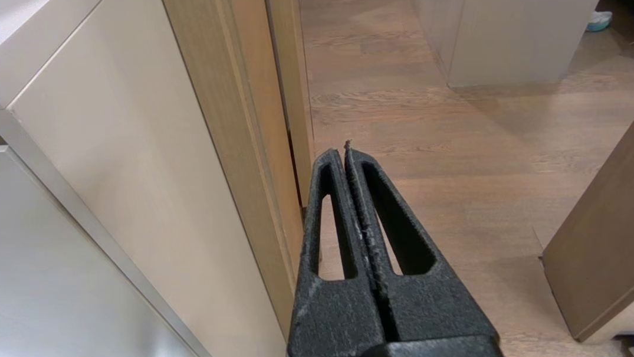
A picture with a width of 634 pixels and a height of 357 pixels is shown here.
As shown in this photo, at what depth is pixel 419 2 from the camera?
1828 millimetres

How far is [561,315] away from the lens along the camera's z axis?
884 mm

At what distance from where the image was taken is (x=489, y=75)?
1.466 m

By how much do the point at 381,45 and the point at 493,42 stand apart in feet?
1.704

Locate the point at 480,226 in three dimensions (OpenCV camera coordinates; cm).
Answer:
(44.3, 13.2, 104.6)

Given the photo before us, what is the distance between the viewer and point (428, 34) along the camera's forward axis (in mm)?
1687

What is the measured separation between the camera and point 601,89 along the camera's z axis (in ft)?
4.762

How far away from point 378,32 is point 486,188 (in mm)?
1017

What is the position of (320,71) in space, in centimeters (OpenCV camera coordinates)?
(1.4, -46.1, 162.1)

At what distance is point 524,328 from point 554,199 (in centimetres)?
42.6

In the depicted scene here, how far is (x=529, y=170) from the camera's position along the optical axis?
1.185m

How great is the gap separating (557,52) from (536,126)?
0.984 ft

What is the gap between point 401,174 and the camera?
1.192m

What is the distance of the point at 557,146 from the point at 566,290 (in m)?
0.577

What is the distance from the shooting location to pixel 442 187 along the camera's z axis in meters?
1.151

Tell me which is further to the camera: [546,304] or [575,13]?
[575,13]

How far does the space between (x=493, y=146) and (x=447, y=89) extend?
0.330 meters

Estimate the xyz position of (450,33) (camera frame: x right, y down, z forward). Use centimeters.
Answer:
(48.8, -52.8, 139.5)

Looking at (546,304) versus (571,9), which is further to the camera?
(571,9)

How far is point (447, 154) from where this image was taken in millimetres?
1244

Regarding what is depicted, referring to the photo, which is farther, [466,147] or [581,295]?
[466,147]
